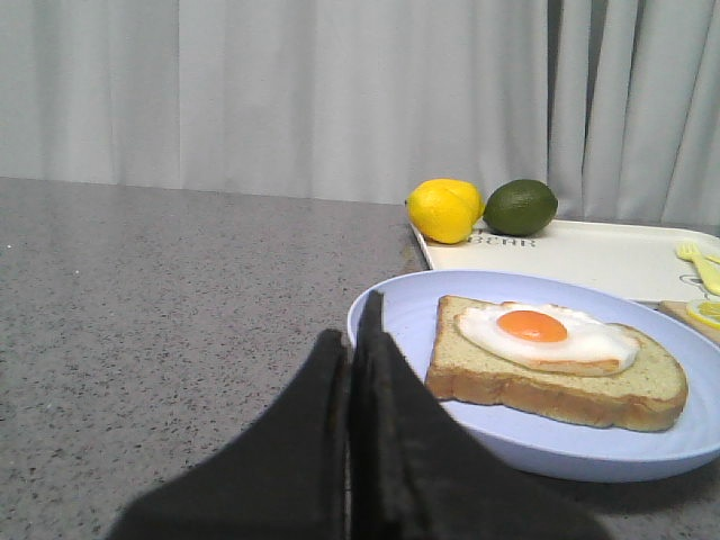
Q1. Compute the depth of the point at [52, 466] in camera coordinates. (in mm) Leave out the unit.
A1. 243

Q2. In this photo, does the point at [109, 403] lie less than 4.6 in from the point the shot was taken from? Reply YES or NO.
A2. NO

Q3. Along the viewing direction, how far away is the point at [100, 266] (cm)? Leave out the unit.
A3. 47.7

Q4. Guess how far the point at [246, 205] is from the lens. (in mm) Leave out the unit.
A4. 727

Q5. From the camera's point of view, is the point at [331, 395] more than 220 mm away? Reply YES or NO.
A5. NO

